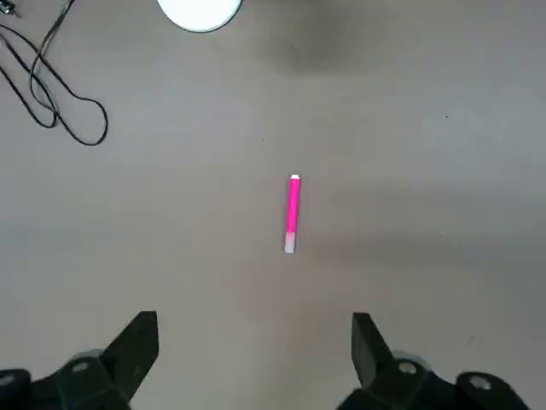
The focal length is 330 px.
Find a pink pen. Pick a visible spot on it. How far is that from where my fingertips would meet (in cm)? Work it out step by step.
Where the fingertips would meet: pixel (256, 317), depth ≈ 15.6 cm
Pink pen: pixel (293, 207), depth ≈ 56.2 cm
Ahead = object depth − fingertip depth = 56.2 − 15.6 = 40.6 cm
Right of the fingertips ≈ 4.0 cm
Down from the fingertips ≈ -5.5 cm
Total distance = √(ahead² + right² + down²) = √(40.6² + 4.0² + (-5.5)²) = 41.2 cm
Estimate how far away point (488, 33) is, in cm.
51.0
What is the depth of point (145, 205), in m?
0.578
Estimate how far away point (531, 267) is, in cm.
57.0
